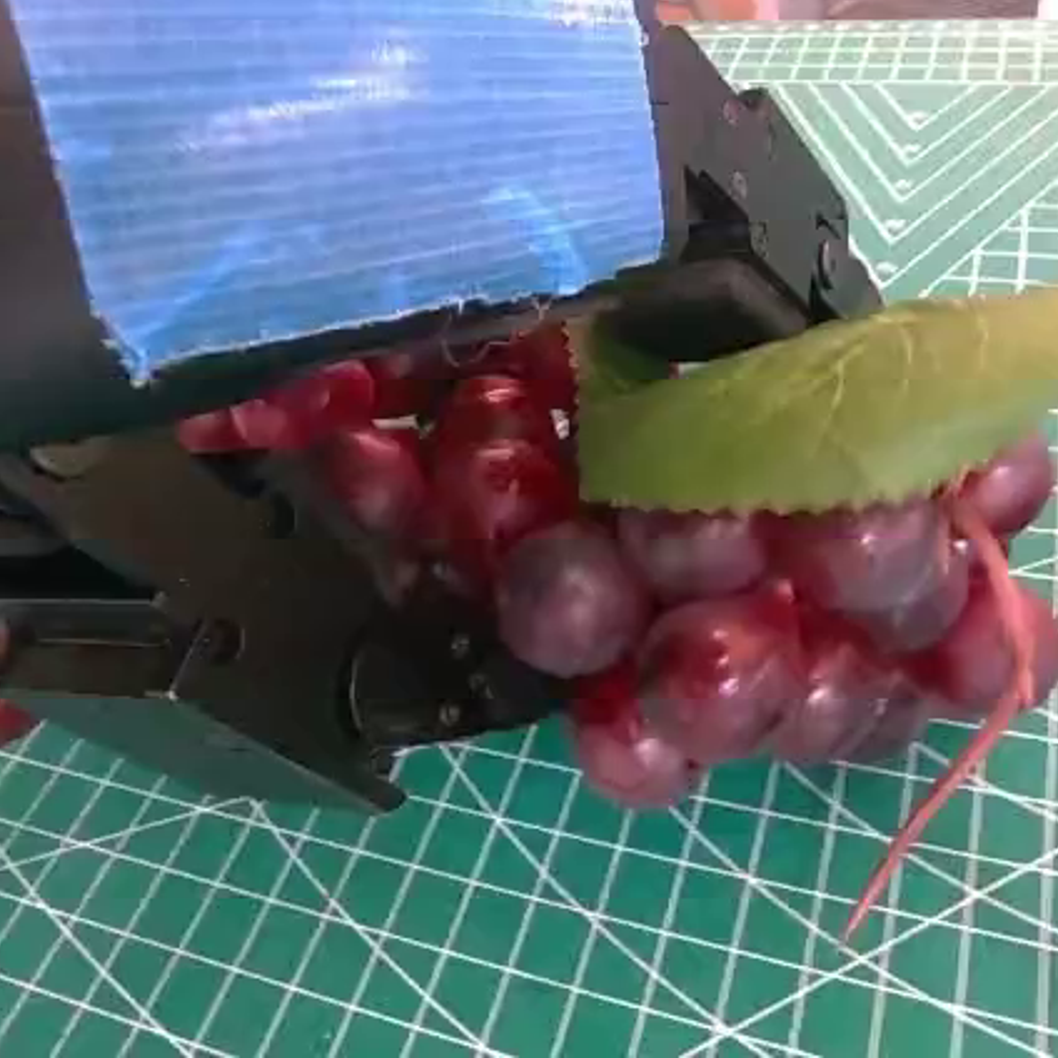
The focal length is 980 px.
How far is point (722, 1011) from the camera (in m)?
0.12
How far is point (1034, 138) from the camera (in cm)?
24.8
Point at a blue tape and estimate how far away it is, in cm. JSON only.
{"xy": [345, 91], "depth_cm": 5.6}
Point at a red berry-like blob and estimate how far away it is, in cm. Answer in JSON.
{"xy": [694, 557], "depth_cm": 10.5}
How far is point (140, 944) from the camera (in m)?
0.14
